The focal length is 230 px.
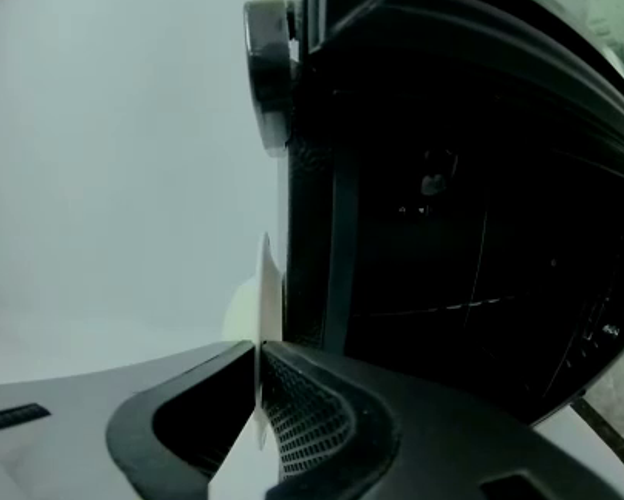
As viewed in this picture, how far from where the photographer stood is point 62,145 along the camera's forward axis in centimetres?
43.6

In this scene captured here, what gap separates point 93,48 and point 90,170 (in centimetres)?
42.7

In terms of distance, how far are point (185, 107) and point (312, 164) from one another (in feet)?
2.04

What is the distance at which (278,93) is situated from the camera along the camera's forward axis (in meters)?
0.07

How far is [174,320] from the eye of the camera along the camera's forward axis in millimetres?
642

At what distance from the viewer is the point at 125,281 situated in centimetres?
58.6

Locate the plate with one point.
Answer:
(264, 303)

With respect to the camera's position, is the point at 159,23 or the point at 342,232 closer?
the point at 342,232

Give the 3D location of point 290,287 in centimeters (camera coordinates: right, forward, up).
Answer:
(-1.2, 13.8, -2.3)

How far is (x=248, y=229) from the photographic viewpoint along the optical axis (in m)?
0.62

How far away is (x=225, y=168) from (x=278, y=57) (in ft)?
1.87

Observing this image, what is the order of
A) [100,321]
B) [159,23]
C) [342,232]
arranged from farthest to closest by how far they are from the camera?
[100,321] > [159,23] > [342,232]

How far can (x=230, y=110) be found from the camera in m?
0.54

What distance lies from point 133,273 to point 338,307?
71.9cm

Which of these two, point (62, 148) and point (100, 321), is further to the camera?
point (100, 321)

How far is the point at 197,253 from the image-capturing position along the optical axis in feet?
2.00

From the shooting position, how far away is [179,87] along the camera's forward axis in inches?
19.18

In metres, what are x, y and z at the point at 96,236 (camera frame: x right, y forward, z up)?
(-0.672, 0.536, 0.030)
